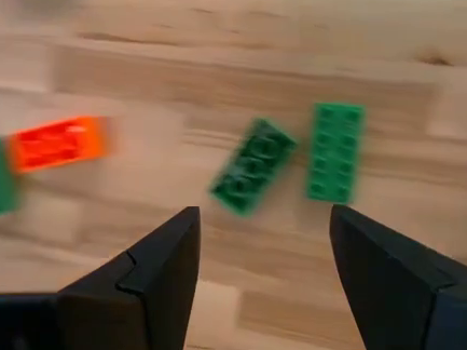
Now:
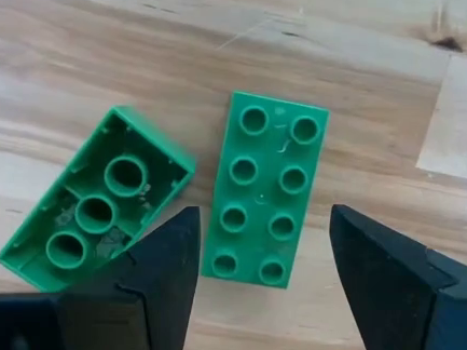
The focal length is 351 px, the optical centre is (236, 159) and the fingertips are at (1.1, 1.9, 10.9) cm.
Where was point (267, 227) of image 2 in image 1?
[338, 168]
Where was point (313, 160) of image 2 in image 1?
[357, 131]
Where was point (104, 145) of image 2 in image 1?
[251, 136]
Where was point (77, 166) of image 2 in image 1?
[239, 149]
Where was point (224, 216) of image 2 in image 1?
[315, 163]
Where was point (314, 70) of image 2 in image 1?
[358, 86]
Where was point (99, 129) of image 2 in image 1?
[248, 129]
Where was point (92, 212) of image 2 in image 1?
[249, 168]
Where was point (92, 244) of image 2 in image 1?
[250, 183]
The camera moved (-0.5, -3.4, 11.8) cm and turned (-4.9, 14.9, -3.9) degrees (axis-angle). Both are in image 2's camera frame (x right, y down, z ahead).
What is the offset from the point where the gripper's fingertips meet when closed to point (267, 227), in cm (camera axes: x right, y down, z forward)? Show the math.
In image 1: (338, 168)
Lens distortion: small
Without the rotation = (338, 168) rotated by (4.9, -14.9, 3.9) degrees = (244, 142)
Disparity in y = 142 - 227 = -85 px
Pixels from centre = 142 - 159 = -17 px
Depth = (focal length × move down - pixels from centre × move ahead) / disparity = (351 × (-3.4) - (-17) × 11.8) / (-85) = (-1193.4 - (-200.6)) / (-85) = -992.8 / (-85) = 11.7 cm
Right of the camera = (x - centre x) × depth / focal length = (267 - 236) × 11.7 / 351 = 1.0 cm
Down from the camera = (y - centre y) × depth / focal length = (227 - 159) × 11.7 / 351 = 2.3 cm
Offset = (right, down, depth) - fingertips = (1.0, 2.3, 11.7) - (1.1, 1.9, 10.9) = (-0.1, 0.4, 0.8) cm
Would the fingertips close on that exact spot? maybe
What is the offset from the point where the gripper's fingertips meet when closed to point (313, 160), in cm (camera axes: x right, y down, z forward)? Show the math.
In image 1: (357, 131)
Lens distortion: small
Without the rotation = (357, 131) rotated by (4.9, -14.9, 3.9) degrees = (264, 108)
Disparity in y = 108 - 160 = -52 px
Pixels from centre = 108 - 159 = -51 px
Depth = (focal length × move down - pixels from centre × move ahead) / disparity = (351 × (-3.4) - (-51) × 11.8) / (-52) = (-1193.4 - (-601.8)) / (-52) = -591.6 / (-52) = 11.4 cm
Right of the camera = (x - centre x) × depth / focal length = (313 - 236) × 11.4 / 351 = 2.5 cm
Down from the camera = (y - centre y) × depth / focal length = (160 - 159) × 11.4 / 351 = 0.0 cm
Offset = (right, down, depth) - fingertips = (2.5, 0.0, 11.4) - (1.1, 1.9, 10.9) = (1.4, -1.9, 0.5) cm
Would the fingertips close on that exact spot? maybe
